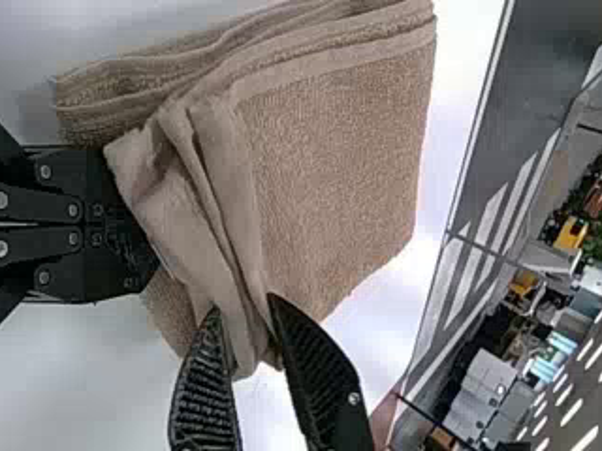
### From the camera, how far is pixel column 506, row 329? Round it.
837 cm

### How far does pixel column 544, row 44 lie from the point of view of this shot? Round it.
348 cm

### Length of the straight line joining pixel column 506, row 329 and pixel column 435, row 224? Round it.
908 cm

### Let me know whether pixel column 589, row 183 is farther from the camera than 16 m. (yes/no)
no

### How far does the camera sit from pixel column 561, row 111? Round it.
521 cm

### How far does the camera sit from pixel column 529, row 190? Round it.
576 cm

